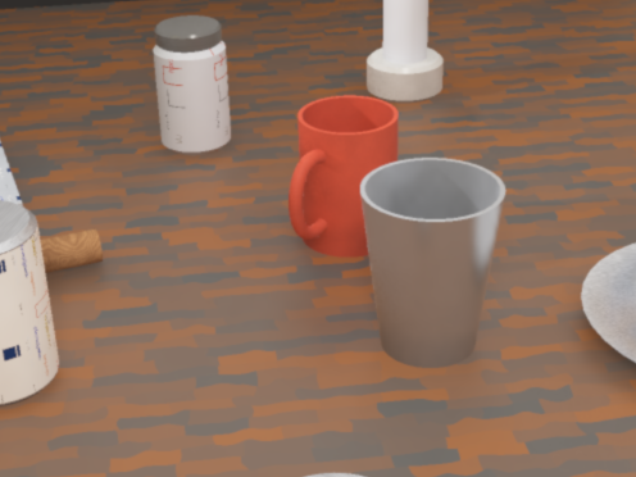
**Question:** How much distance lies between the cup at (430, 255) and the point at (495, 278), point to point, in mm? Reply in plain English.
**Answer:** Roughly 160 millimetres in a straight line.

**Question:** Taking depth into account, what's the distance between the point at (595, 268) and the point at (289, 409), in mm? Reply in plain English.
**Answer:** approx 251 millimetres

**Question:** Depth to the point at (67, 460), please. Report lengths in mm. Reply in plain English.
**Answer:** About 685 millimetres.

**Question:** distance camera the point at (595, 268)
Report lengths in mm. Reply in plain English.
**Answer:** Close to 834 millimetres.

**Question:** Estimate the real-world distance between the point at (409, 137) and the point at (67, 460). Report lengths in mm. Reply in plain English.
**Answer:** Somewhere around 502 millimetres.

